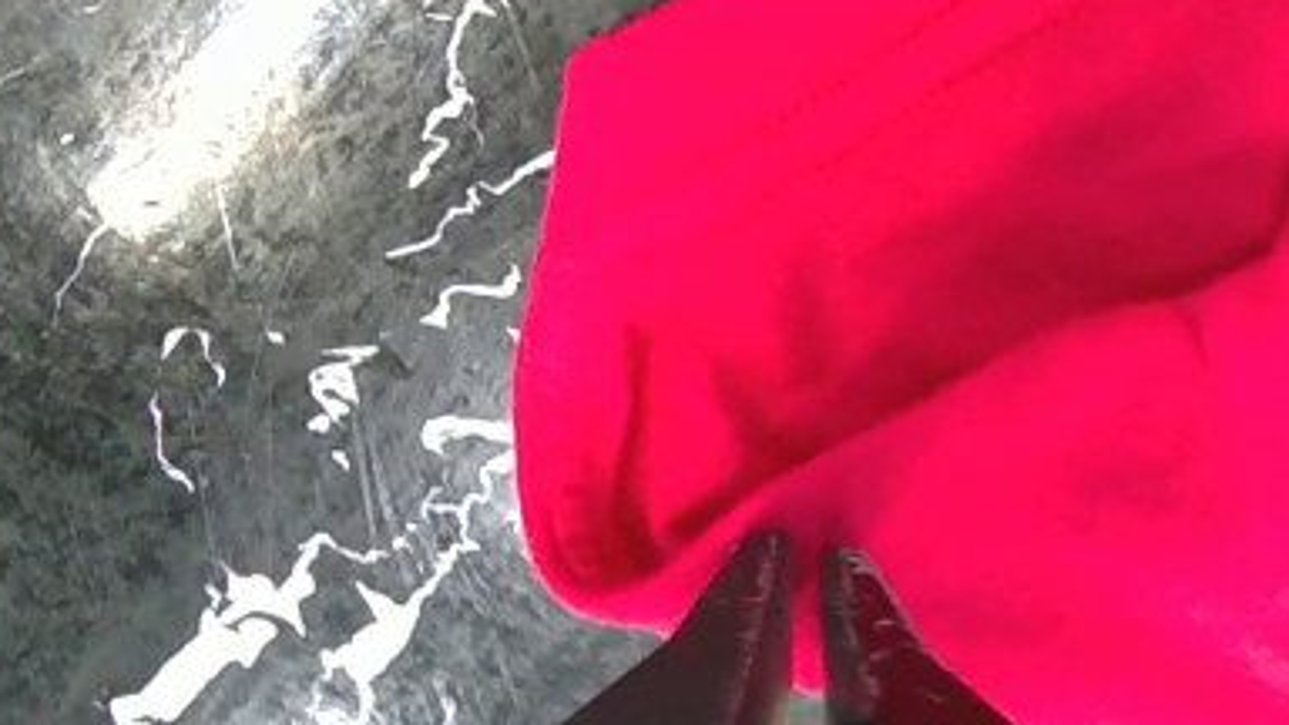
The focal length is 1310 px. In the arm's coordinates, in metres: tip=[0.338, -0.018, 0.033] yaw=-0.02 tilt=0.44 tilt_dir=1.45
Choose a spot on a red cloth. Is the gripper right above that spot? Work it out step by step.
Red cloth: at (1280, 226)
Where the gripper would land: (804, 584)
Offset right in the picture ≈ 0.054 m
Offset up in the picture ≈ 0.038 m
Picture right, in the arm's axes = (cos(yaw), sin(yaw)) = (cos(-0.02), sin(-0.02)) = (1.000, -0.020)
Picture up, in the arm's axes = (-sin(yaw), cos(yaw)) = (0.020, 1.000)
Move = offset right × picture right + offset up × picture up = 0.054 × (1.000, -0.020) + 0.038 × (0.020, 1.000) = (0.055, 0.037) m
New position = tip + move = (0.338, -0.018) + (0.055, 0.037) = (0.393, 0.019) m
Length of the move = √(0.055² + 0.037²) = 0.066 m
Lined up (within 0.02 m)? 0.066 ≥ 0.02, so no
